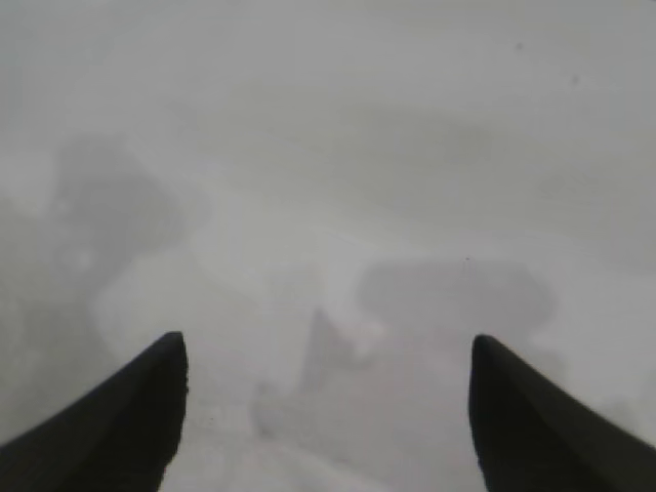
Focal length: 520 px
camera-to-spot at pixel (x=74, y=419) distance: 83 millimetres
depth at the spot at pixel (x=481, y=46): 277 millimetres
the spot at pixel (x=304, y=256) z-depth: 273 millimetres
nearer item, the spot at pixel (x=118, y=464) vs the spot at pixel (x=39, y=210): the spot at pixel (x=118, y=464)
